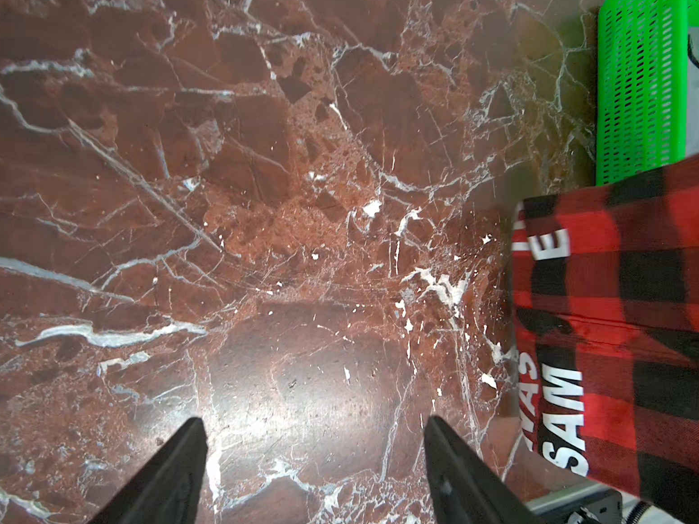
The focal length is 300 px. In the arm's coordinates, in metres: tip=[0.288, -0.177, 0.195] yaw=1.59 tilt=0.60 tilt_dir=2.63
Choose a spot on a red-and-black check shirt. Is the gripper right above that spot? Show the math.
Red-and-black check shirt: at (633, 321)
Where the gripper would land: (243, 334)
Offset right in the picture ≈ 0.304 m
Offset up in the picture ≈ 0.011 m
Picture right, in the arm's axes = (cos(yaw), sin(yaw)) = (cos(1.59), sin(1.59)) = (-0.019, 1.000)
Picture up, in the arm's axes = (-sin(yaw), cos(yaw)) = (-1.000, -0.019)
Move = offset right × picture right + offset up × picture up = 0.304 × (-0.019, 1.000) + 0.011 × (-1.000, -0.019) = (-0.017, 0.304) m
Target = tip + move = (0.288, -0.177) + (-0.017, 0.304) = (0.271, 0.127) m
Length of the move = √((-0.017)² + 0.304²) = 0.304 m
Lined up (within 0.02 m)? 0.304 ≥ 0.02, so no
